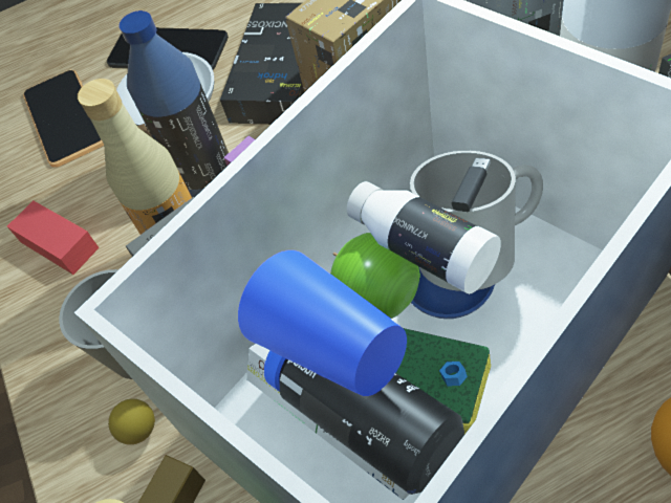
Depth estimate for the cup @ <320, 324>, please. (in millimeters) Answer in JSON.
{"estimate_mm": 473}
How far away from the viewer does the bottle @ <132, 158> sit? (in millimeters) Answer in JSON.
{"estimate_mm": 650}
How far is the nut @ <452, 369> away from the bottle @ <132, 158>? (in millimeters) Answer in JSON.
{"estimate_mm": 317}
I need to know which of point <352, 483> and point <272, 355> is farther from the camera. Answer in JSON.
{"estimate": "point <352, 483>"}
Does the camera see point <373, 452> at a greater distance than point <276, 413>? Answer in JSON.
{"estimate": false}
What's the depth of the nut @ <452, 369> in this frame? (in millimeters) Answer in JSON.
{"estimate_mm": 567}
